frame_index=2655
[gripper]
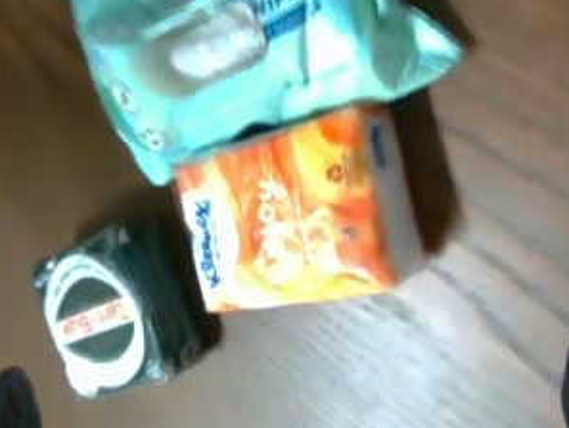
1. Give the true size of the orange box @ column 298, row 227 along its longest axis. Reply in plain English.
7.4 cm, roughly.
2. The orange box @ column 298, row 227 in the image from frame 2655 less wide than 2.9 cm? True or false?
False
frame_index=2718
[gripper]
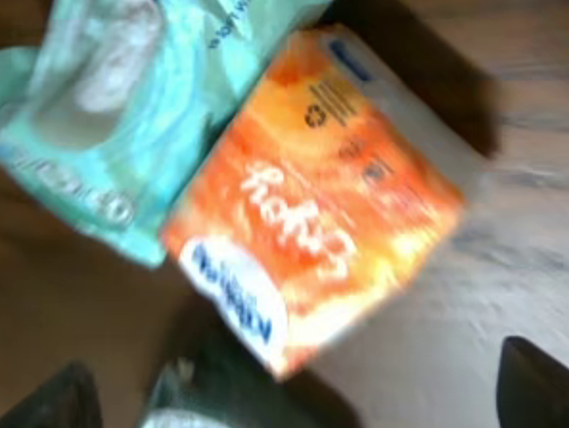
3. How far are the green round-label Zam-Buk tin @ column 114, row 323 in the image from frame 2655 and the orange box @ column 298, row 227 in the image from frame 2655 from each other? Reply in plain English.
Approximately 10.3 cm.
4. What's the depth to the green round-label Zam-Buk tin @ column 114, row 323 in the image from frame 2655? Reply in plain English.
24.6 cm, roughly.
